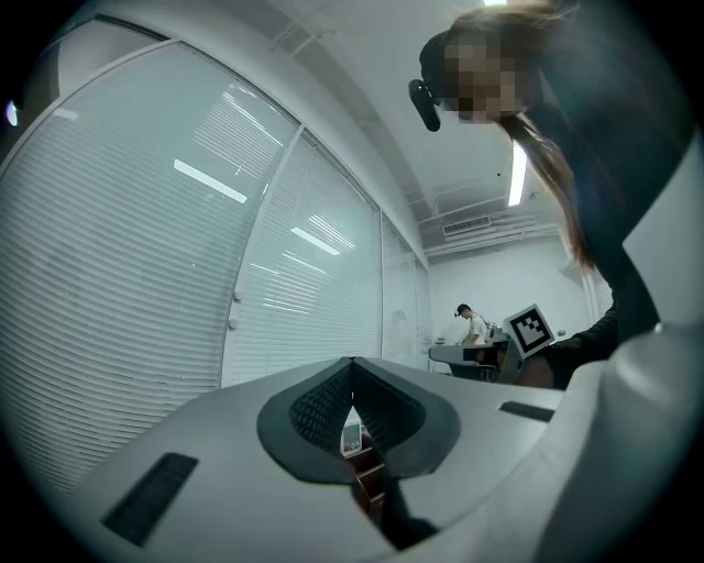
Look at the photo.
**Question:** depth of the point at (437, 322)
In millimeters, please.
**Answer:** From the viewpoint of this photo, the point at (437, 322) is 2999 mm away.

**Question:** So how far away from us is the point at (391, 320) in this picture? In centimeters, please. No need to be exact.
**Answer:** The camera is separated from the point at (391, 320) by 147 cm.

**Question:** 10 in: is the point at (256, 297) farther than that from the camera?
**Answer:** yes

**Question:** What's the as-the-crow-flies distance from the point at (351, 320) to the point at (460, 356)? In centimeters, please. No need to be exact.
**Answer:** Going straight from the point at (351, 320) to the point at (460, 356) covers 85 cm.

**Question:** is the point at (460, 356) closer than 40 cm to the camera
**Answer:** yes

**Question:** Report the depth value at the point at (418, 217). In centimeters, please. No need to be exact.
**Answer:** The estimated depth of the point at (418, 217) from the camera is 307 cm.

